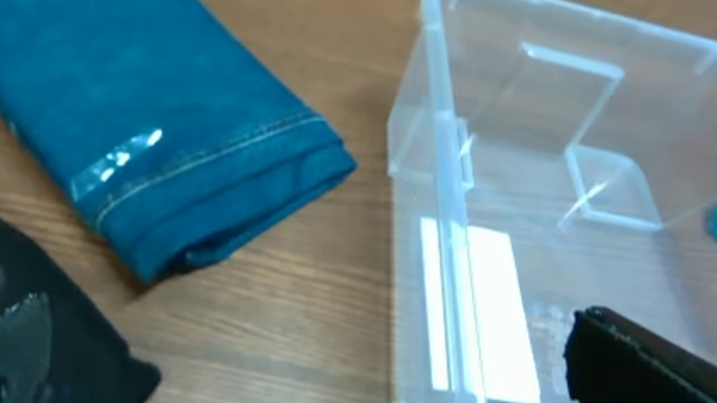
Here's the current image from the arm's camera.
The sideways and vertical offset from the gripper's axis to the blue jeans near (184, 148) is 8cm left and 10cm down.
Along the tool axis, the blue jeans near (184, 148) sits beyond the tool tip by 25cm.
